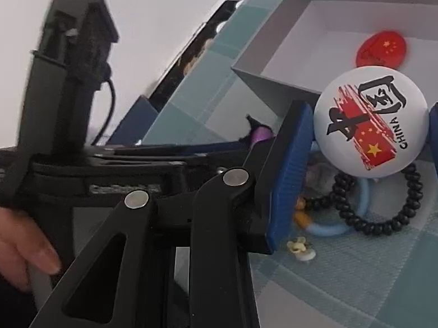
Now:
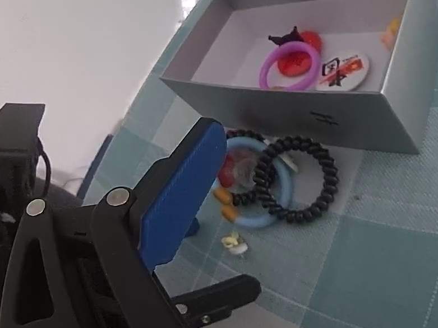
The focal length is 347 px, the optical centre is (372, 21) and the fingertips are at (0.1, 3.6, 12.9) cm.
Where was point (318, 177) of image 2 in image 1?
[402, 191]
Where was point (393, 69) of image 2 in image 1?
out of view
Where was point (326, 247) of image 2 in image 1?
[400, 260]
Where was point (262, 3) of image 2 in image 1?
out of view
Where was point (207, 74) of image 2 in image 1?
[278, 67]
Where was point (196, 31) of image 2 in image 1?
[273, 18]
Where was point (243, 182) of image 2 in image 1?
[314, 186]
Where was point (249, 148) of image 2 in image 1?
[321, 152]
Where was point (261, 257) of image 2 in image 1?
[328, 265]
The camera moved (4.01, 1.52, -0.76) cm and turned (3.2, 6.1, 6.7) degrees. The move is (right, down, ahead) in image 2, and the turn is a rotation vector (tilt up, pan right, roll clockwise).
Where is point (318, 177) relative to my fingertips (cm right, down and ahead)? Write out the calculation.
Match in image 1: (402, 191)
Lens distortion: too large to triangulate
Depth by eye ≈ 19.0 cm
Right of the camera ≈ -3.2 cm
Down from the camera ≈ 9.3 cm
From the fingertips = (right, down, depth) - fingertips = (-3.2, 9.3, 19.0) - (0.1, 3.6, 12.9) = (-3.3, 5.7, 6.1) cm
Would the fingertips close on that exact spot? no
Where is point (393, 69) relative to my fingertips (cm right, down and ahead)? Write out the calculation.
Match in image 1: out of view, so can't triangulate
Depth by eye ≈ 15.2 cm
Right of the camera = (x - centre x) * depth / focal length = (393 - 372) * 15.2 / 347 = 0.9 cm
Down from the camera = (y - centre y) * depth / focal length = (69 - 21) * 15.2 / 347 = 2.1 cm
From the fingertips = (right, down, depth) - fingertips = (0.9, 2.1, 15.2) - (0.1, 3.6, 12.9) = (0.8, -1.5, 2.3) cm
Would the fingertips close on that exact spot? no
